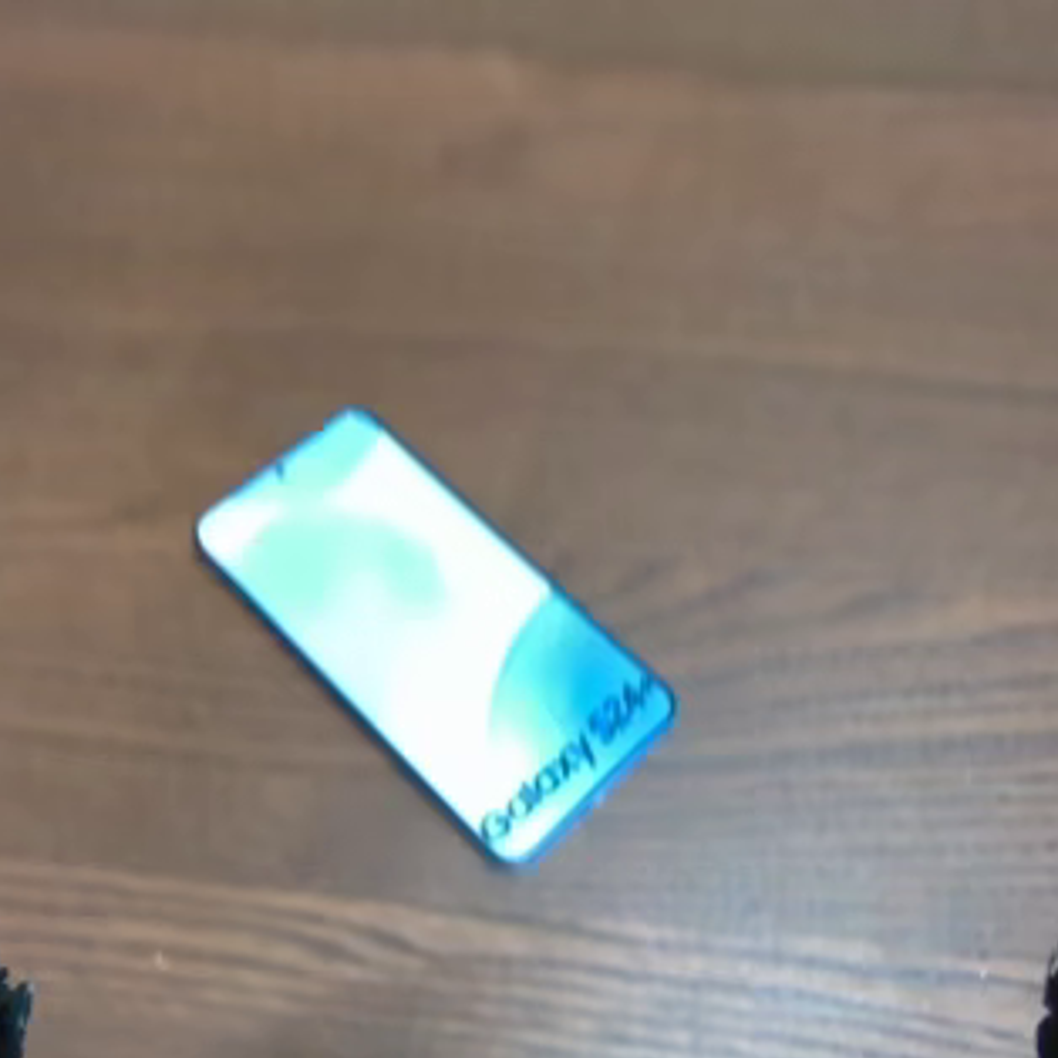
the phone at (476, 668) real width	7 centimeters.
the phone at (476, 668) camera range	34 centimeters.
